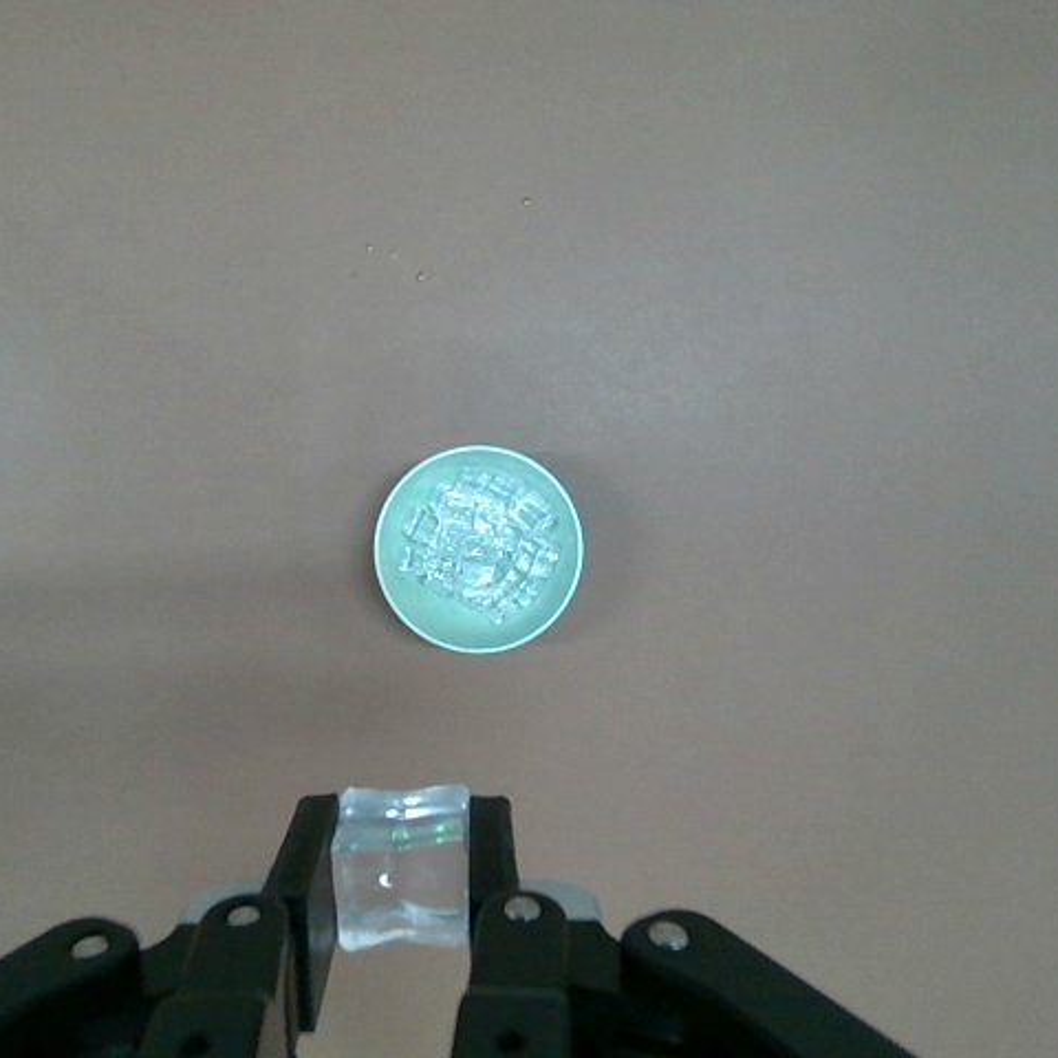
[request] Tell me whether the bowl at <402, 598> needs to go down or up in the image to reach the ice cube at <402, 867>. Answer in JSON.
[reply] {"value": "down"}
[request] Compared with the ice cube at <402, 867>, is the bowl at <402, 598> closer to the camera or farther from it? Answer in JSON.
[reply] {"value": "farther"}
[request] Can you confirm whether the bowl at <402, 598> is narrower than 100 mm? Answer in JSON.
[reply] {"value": false}
